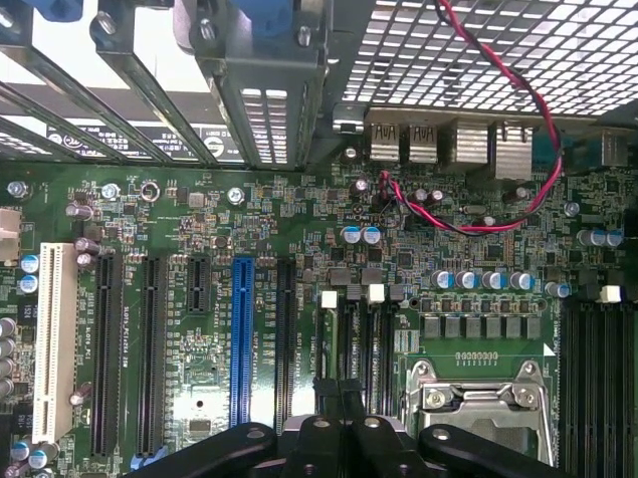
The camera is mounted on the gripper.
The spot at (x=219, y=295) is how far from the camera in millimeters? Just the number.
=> 190
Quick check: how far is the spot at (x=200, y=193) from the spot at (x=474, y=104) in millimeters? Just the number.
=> 128
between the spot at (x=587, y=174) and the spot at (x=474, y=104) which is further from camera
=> spot at (x=587, y=174)
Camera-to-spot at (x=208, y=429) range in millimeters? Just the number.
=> 186
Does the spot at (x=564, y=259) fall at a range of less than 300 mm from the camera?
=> yes
